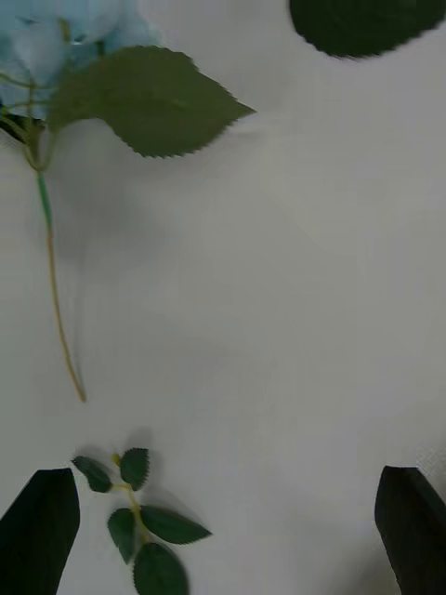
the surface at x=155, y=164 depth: 24 centimetres
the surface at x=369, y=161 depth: 19 centimetres
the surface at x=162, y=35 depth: 22 centimetres
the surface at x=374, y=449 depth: 21 centimetres
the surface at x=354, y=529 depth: 23 centimetres
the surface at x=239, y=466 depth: 25 centimetres
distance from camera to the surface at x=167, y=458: 27 centimetres
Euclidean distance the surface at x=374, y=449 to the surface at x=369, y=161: 16 centimetres
